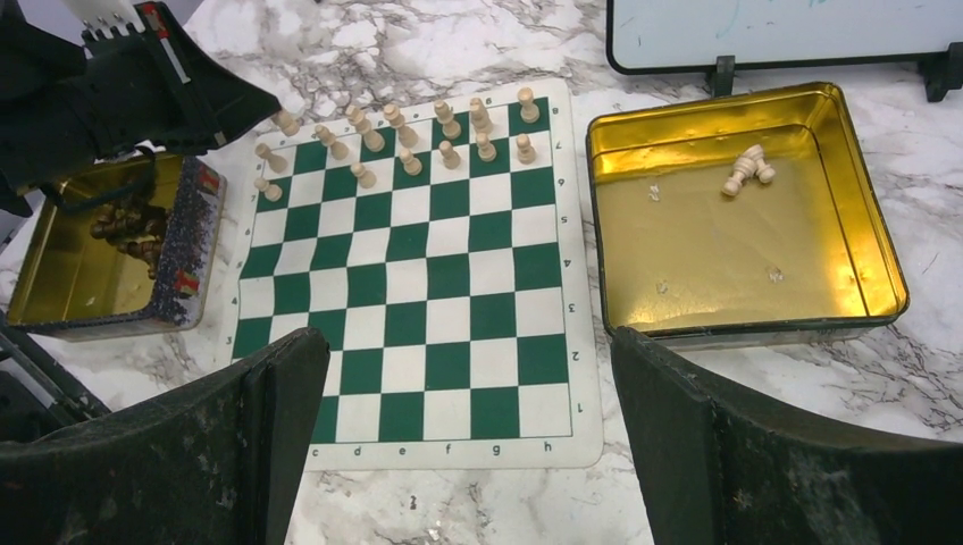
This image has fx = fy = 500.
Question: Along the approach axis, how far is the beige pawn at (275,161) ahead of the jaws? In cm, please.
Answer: 32.2 centimeters

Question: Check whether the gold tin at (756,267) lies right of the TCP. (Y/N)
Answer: Y

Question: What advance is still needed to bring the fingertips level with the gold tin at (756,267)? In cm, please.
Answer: 14.8 centimeters

